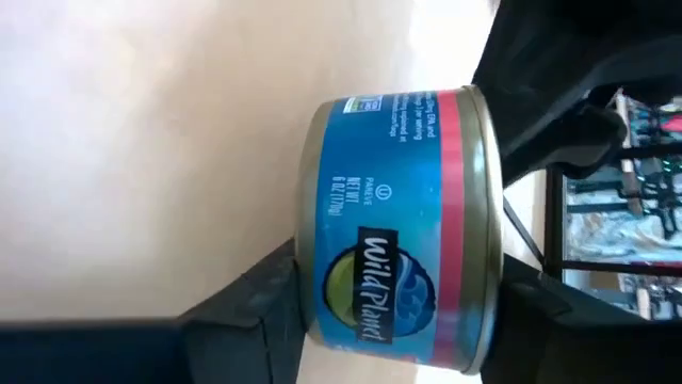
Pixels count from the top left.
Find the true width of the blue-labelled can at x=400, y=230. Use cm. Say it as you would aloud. Four centimetres
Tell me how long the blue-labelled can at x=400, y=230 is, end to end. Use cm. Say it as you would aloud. Seven centimetres
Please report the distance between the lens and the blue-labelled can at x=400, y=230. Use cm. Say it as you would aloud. Seven centimetres
